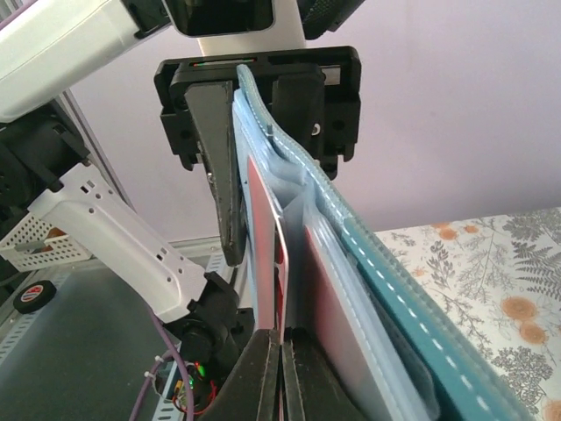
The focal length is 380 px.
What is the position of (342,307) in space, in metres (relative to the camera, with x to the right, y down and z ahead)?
(0.012, 0.018, 0.070)

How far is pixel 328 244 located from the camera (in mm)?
80

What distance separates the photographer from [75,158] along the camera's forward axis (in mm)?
379

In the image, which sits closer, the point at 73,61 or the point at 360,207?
the point at 73,61

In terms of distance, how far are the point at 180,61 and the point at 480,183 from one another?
0.627m

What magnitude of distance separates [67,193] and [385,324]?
14.53 inches

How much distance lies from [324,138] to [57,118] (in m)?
0.298

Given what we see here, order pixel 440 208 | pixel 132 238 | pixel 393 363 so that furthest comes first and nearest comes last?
pixel 440 208
pixel 132 238
pixel 393 363

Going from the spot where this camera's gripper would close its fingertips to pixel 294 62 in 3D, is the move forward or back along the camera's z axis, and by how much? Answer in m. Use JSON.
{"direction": "forward", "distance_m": 0.084}

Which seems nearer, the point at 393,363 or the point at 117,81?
the point at 393,363

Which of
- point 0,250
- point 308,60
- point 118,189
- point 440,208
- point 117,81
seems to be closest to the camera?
point 308,60

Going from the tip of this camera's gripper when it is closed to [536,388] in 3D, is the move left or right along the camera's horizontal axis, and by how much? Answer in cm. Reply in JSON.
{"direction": "right", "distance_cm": 28.3}

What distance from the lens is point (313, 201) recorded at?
8.9cm

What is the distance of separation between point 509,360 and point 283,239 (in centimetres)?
48.1

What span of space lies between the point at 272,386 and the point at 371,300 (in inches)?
0.94

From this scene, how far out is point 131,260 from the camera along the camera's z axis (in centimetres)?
39.7

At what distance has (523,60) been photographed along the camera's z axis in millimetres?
549

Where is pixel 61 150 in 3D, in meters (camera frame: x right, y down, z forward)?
(-0.214, -0.059, 0.366)

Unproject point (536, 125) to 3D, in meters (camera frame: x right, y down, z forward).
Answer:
(0.410, -0.135, 0.600)

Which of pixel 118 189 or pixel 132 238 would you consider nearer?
pixel 132 238

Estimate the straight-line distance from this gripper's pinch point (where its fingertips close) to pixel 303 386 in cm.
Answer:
3.1

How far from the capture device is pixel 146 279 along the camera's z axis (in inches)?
16.08

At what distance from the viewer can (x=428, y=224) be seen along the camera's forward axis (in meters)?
0.722

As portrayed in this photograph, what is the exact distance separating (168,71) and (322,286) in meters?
0.148

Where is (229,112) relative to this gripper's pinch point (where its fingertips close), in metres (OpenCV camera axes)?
(-0.023, -0.076, 0.062)

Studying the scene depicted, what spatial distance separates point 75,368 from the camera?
596mm

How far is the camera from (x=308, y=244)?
87mm
